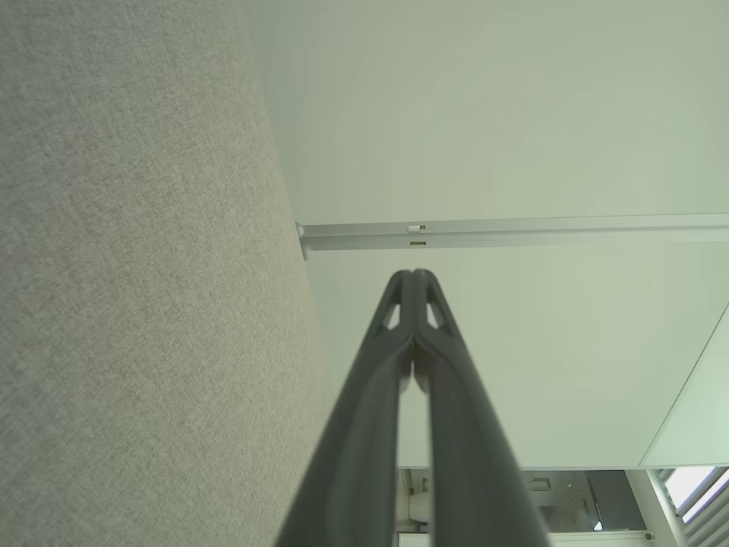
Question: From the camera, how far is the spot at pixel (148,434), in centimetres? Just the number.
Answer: 18.8

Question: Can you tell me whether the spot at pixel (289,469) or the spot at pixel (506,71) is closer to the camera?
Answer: spot at pixel (289,469)

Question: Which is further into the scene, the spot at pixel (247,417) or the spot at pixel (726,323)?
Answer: spot at pixel (726,323)

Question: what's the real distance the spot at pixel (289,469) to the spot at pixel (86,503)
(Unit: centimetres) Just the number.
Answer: 21.7

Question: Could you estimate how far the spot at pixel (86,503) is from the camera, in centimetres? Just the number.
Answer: 15.5

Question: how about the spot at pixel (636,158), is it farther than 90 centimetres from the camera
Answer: No

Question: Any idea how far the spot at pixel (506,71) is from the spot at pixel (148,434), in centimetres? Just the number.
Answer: 62.1

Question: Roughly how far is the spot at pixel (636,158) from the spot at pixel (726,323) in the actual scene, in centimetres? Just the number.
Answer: 52.0

